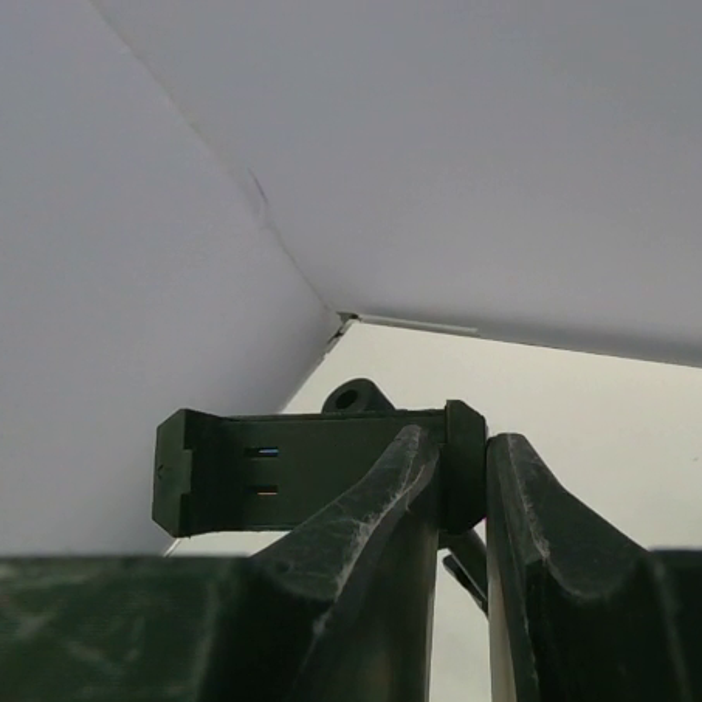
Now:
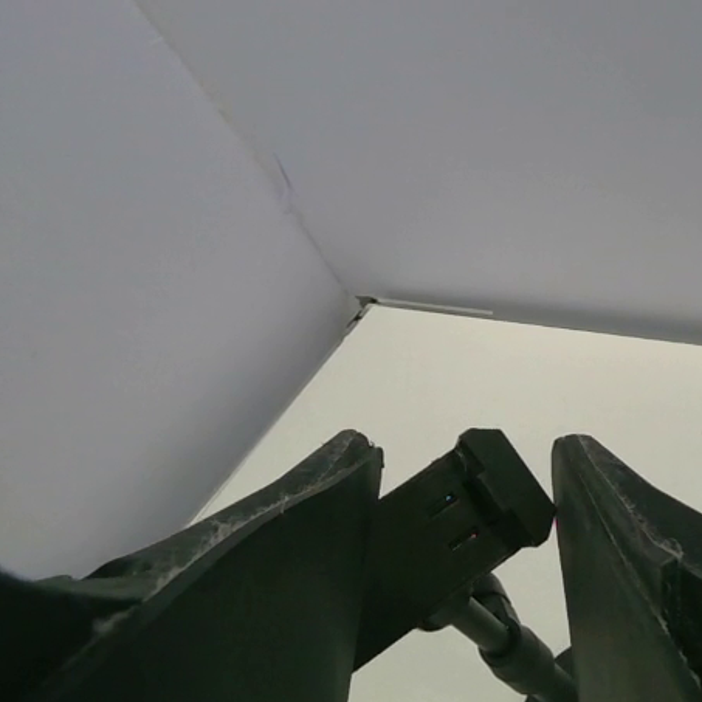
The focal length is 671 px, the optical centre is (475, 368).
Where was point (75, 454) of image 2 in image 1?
[43, 483]
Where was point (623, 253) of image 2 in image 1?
[611, 272]
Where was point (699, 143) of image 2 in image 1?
[689, 163]
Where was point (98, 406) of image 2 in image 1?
[68, 433]
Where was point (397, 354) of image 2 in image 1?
[379, 373]
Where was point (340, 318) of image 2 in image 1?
[320, 334]
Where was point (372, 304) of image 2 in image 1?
[354, 320]
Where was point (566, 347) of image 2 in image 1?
[553, 368]
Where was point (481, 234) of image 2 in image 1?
[464, 251]
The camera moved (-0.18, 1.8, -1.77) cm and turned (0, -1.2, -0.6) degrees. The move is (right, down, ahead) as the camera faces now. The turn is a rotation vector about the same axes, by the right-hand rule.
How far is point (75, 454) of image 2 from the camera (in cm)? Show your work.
Same point in image 1: (43, 483)
Lens distortion: small
Without the rotation = (43, 483) rotated by (0, 1.2, 0.6) degrees = (61, 477)
Parallax in y = 477 − 454 = 23 px
Pixels from centre = 477 − 368 = 109 px
Depth = (focal length × move down − pixels from centre × move ahead) ÷ parallax = (671 × 1.8 − 109 × (-1.77)) ÷ 23 = (1207.8 − (-192.93)) ÷ 23 = 1400.73 ÷ 23 = 60.9 cm
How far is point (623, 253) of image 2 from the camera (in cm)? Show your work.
Same point in image 1: (611, 272)
Lens distortion: small
Without the rotation = (611, 272) rotated by (0, 1.2, 0.6) degrees = (627, 273)
Parallax in y = 273 − 253 = 20 px
Pixels from centre = 273 − 368 = -95 px
Depth = (focal length × move down − pixels from centre × move ahead) ÷ parallax = (671 × 1.8 − (-95) × (-1.77)) ÷ 20 = (1207.8 − 168.15) ÷ 20 = 1039.65 ÷ 20 = 52.0 cm
